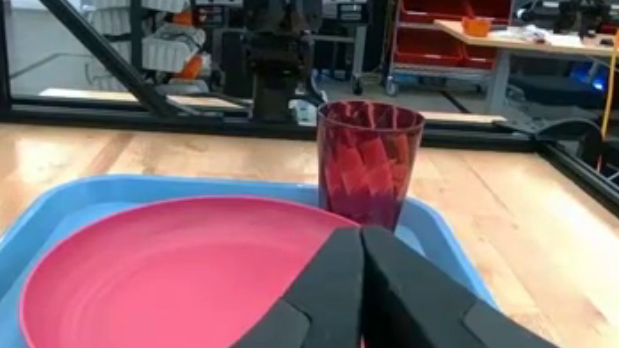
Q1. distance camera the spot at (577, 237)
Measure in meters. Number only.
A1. 0.539

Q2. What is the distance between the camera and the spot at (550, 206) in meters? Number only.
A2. 0.602

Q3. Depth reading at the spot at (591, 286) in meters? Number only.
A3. 0.458

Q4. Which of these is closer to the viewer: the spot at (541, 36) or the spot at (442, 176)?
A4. spot at (442, 176)

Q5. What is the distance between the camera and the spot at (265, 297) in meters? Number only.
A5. 0.389

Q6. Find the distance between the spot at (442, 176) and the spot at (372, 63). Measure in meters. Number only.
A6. 3.407

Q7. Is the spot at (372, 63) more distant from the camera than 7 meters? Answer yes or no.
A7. no

